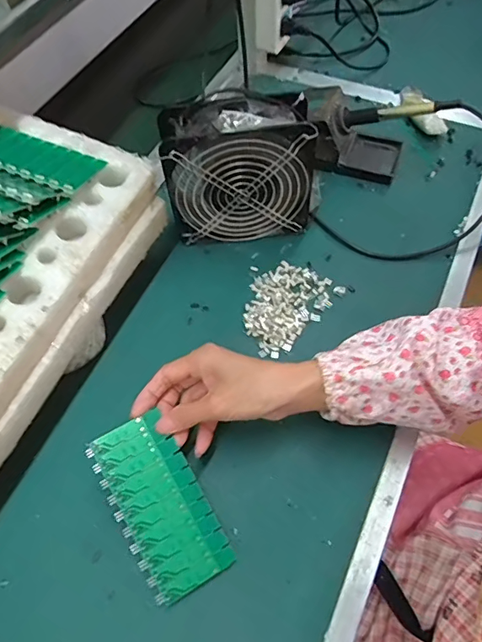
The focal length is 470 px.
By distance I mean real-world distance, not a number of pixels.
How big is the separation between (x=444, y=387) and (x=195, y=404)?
0.648 feet

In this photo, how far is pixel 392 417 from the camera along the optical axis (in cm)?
37.8

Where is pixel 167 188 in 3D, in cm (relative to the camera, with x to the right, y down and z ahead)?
(-7.6, -13.6, 48.3)

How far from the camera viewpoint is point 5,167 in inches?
16.33

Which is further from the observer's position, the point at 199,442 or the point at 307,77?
the point at 307,77

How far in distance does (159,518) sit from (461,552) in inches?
11.60

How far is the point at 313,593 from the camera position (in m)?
0.376

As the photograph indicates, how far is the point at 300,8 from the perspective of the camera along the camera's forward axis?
0.812 metres

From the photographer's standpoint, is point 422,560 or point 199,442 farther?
point 422,560

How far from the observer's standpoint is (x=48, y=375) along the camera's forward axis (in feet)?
1.309

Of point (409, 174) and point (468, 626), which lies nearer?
point (468, 626)

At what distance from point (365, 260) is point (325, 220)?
72mm

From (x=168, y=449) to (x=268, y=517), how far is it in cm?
10.3

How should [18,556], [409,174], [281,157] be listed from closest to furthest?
[18,556]
[281,157]
[409,174]

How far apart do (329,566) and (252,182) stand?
1.180ft

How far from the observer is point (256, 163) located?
1.509 ft

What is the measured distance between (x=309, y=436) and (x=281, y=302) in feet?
0.480

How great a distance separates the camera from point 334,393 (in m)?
0.370

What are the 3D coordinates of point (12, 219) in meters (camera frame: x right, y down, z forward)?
(-0.184, -0.081, 0.377)

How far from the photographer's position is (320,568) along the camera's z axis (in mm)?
382

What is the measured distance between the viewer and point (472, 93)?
96.3cm

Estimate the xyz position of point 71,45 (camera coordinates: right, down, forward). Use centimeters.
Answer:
(-24.6, -39.9, 68.0)

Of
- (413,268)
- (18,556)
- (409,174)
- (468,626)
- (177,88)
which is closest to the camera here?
(468,626)
